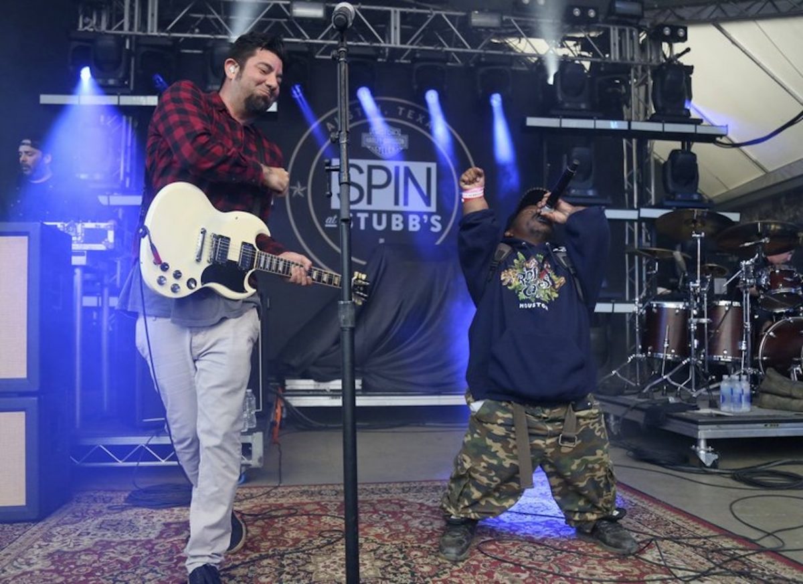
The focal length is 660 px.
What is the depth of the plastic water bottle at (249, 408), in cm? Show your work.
Edge pixels: (249, 388), (246, 432)
True span ≈ 24.6 cm
Span in the image = √((249 - 246)² + (432 - 388)²) = 44 px
Distance = focal length · true span / span in the image = 660 · 24.6 / 44 = 369.0 cm
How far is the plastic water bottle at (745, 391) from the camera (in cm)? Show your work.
Edge pixels: (745, 375), (746, 411)
True span ≈ 24.7 cm
Span in the image = √((746 - 745)² + (411 - 375)²) = 36 px
Distance = focal length · true span / span in the image = 660 · 24.7 / 36 = 452.8 cm
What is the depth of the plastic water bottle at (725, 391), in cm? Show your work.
Edge pixels: (725, 375), (725, 411)
True span ≈ 24.8 cm
Span in the image = 411 - 375 = 36 px
Distance = focal length · true span / span in the image = 660 · 24.8 / 36 = 454.7 cm
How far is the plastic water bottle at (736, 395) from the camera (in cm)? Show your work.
Edge pixels: (736, 375), (736, 412)
True span ≈ 24.9 cm
Span in the image = 412 - 375 = 37 px
Distance = focal length · true span / span in the image = 660 · 24.9 / 37 = 444.2 cm
